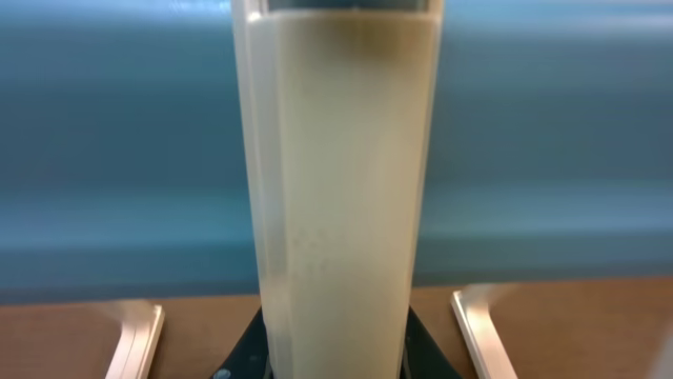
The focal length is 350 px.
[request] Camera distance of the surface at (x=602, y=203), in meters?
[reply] 0.103 m
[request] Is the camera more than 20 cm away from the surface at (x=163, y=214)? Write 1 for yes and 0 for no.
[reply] 0
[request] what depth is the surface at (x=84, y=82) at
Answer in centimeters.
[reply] 8.0 cm
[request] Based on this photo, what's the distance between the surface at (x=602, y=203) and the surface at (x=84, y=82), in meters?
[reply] 0.144 m
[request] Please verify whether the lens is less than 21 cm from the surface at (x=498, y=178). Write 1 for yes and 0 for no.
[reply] 1
